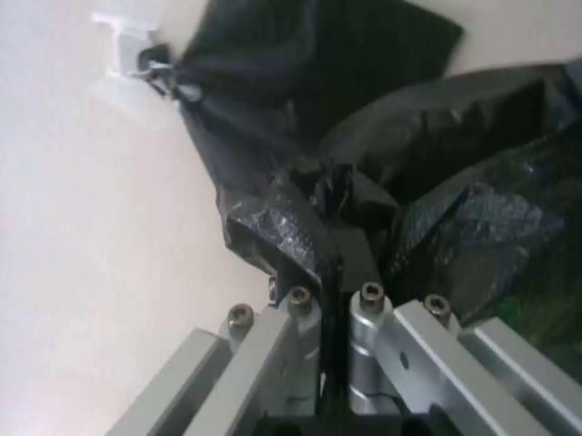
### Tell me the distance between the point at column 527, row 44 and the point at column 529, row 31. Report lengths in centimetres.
1.2 centimetres

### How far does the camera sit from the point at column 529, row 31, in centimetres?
36.6 centimetres

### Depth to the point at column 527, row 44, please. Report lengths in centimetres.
37.3 centimetres

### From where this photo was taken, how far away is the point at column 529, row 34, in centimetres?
36.8 centimetres

